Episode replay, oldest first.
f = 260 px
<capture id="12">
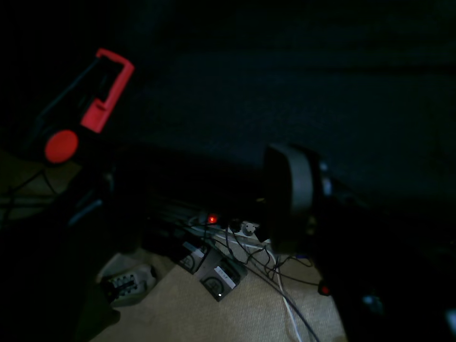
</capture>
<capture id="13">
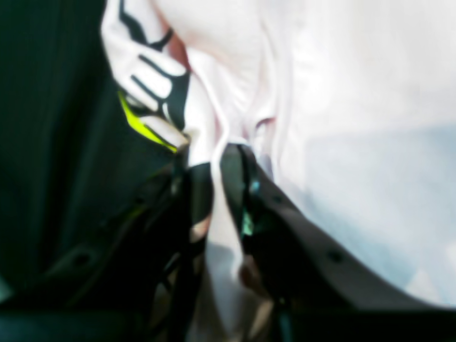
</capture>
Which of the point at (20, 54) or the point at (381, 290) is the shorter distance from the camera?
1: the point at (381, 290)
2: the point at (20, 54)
1

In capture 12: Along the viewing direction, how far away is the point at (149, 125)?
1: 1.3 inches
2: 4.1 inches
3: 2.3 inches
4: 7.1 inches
4

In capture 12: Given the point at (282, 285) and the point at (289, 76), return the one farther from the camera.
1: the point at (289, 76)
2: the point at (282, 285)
2

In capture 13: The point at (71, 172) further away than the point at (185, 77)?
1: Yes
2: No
1

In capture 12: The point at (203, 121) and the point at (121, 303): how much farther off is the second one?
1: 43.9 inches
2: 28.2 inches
2

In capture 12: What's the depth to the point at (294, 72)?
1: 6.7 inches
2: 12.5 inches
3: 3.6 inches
1

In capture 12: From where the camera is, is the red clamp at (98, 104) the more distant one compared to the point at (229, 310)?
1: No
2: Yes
1

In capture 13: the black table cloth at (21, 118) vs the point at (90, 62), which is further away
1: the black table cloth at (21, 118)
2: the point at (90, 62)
1

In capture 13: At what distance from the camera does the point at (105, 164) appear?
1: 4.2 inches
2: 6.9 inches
2

